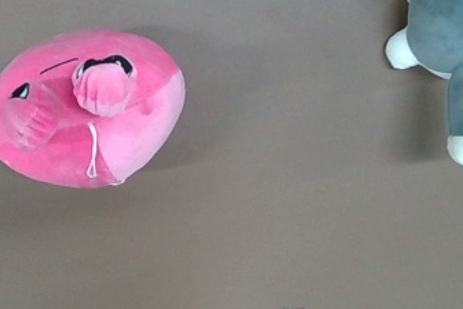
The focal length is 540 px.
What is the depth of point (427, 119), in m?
0.576
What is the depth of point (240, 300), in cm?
63.0
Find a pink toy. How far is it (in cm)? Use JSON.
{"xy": [84, 106], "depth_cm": 40.3}
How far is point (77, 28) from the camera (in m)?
0.565
